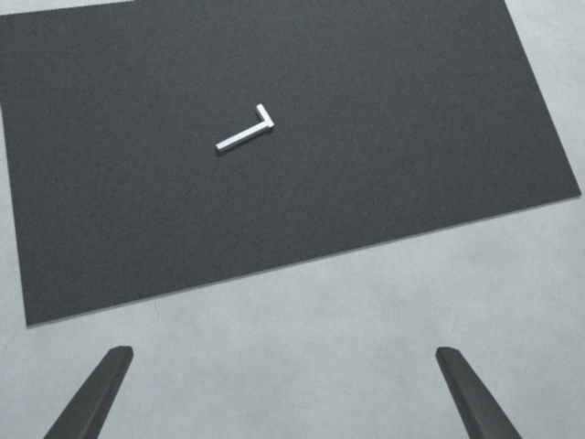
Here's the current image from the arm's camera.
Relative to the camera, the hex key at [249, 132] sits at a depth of 14 in.
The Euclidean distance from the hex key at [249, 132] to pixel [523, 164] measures 10 in.
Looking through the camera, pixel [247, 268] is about 13 in away.
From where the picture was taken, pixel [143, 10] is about 15 in away.
